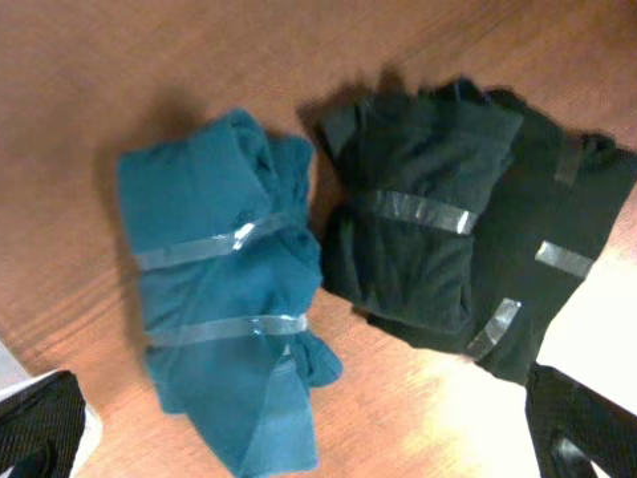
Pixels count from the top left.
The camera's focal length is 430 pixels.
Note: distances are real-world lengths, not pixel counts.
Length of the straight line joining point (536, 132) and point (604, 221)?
Approximately 0.074 m.

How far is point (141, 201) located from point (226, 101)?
Straight line: 0.113 m.

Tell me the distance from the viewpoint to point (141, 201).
That's 0.272 m.

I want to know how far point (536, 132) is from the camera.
0.290 m from the camera.

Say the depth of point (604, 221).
It's roughly 0.297 m from the lens.

